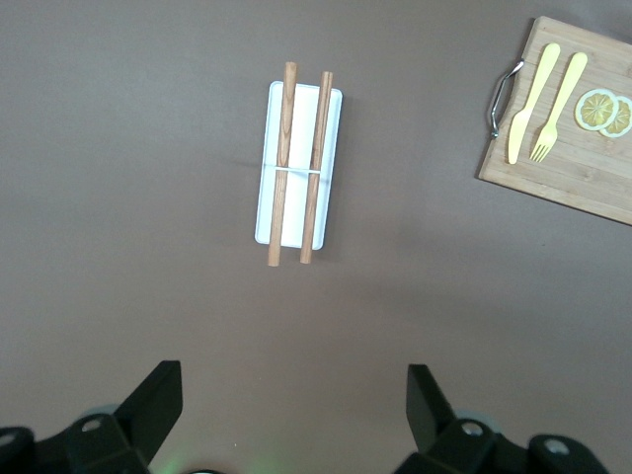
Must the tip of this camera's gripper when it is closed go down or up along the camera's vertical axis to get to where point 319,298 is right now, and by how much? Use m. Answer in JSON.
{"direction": "down", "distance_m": 0.031}

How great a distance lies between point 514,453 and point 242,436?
2.159 feet

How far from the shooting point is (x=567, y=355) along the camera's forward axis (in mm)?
653

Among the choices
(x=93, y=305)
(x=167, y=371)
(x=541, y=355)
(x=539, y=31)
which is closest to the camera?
(x=167, y=371)

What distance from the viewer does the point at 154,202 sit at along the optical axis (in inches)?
23.00

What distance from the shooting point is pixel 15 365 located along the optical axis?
2.060ft

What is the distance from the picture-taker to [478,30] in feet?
1.80

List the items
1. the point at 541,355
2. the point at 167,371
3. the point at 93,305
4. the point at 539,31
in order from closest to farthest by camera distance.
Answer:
the point at 167,371 < the point at 539,31 < the point at 93,305 < the point at 541,355

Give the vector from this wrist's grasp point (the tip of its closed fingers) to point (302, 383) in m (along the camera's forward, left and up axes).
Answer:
(0.485, 0.018, -0.180)

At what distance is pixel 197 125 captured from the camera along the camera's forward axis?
0.56m

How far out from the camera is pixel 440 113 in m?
0.57

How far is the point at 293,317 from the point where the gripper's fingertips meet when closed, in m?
0.47

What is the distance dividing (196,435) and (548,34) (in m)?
0.85

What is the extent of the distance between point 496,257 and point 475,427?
22.17 inches

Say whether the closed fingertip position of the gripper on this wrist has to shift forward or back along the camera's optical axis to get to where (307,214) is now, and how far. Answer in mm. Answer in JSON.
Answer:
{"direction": "forward", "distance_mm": 355}

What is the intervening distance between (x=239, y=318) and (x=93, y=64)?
0.43 metres

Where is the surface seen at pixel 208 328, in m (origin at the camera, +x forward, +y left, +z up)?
(0.626, 0.181, -0.143)

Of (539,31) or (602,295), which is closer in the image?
(539,31)

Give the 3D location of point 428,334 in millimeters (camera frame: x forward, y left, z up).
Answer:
(639, -182, -156)

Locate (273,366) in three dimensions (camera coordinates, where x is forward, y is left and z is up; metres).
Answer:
(0.642, 0.077, -0.211)

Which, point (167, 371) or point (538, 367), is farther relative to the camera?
point (538, 367)

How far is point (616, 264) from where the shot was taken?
0.62 m

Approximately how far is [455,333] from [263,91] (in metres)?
0.49

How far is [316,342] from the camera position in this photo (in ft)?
2.08

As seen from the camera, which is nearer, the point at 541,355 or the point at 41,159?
the point at 41,159

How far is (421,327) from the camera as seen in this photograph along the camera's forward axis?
0.64 m

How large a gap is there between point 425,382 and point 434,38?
557 millimetres
